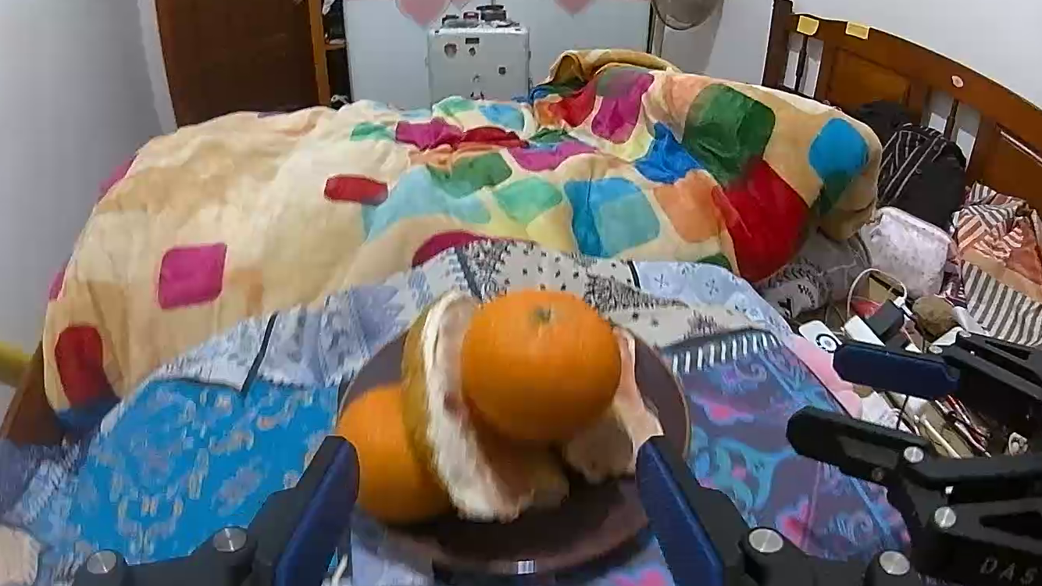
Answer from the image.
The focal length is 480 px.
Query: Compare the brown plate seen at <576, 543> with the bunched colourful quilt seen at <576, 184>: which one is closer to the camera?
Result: brown plate
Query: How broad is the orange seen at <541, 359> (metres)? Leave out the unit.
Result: 0.061
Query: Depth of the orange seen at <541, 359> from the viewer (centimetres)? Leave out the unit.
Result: 16.6
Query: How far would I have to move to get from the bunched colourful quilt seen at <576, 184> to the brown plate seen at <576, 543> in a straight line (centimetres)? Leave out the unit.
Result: 48.1
